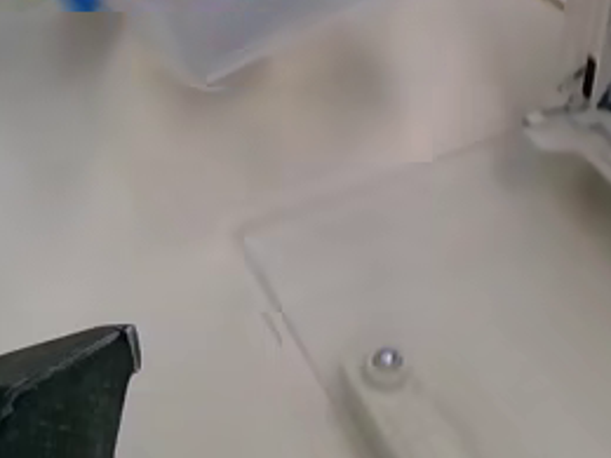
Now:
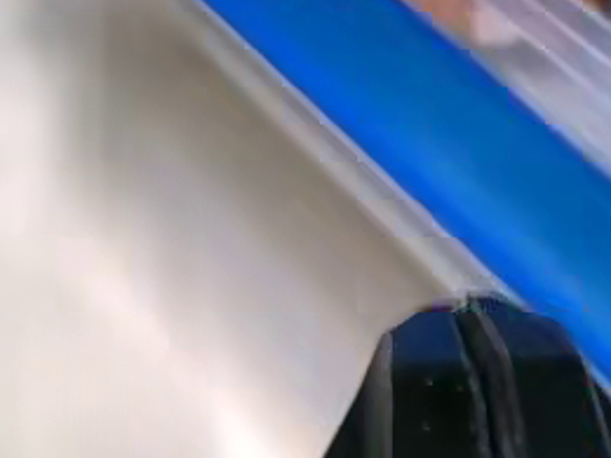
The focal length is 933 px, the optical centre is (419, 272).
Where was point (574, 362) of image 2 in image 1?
on the gripper
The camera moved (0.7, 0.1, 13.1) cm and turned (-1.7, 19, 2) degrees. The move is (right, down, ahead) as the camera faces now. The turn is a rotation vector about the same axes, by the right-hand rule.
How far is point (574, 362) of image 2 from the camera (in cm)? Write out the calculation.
Same point in image 1: it moves with the camera, so can't triangulate
Depth ~ 7.5 cm
